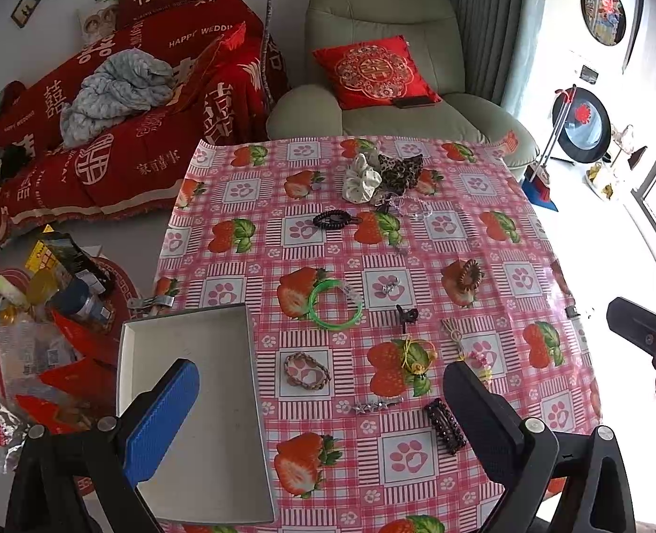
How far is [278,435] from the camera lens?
1.042 feet

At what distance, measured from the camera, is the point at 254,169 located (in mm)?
608

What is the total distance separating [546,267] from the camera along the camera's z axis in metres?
0.448

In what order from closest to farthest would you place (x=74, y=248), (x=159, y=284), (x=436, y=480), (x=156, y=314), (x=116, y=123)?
1. (x=436, y=480)
2. (x=156, y=314)
3. (x=159, y=284)
4. (x=74, y=248)
5. (x=116, y=123)

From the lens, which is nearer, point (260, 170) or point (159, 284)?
point (159, 284)

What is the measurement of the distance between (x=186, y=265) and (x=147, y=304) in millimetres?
100

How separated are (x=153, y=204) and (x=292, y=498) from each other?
53.24 inches

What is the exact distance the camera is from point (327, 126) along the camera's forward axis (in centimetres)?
85.9

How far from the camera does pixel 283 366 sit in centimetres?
37.0

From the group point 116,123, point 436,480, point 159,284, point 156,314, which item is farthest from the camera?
point 116,123

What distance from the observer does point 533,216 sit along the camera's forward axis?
1.696 feet

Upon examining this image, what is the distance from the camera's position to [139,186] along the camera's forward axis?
111.0 centimetres

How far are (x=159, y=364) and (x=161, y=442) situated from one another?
1.159ft

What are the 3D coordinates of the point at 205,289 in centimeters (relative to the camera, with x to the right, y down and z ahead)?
(-19.7, 3.6, 44.0)

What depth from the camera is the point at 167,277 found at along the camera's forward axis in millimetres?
458

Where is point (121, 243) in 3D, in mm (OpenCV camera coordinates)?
(-1023, -126, 1184)

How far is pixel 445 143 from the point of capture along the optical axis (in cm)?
65.9

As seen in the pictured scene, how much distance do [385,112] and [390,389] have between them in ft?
3.064

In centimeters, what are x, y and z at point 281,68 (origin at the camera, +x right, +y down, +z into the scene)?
(-25.7, -113.4, 137.7)

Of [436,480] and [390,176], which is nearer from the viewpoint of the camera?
[436,480]

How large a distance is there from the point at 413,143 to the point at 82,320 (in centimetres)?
91.9

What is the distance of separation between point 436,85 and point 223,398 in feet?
4.719
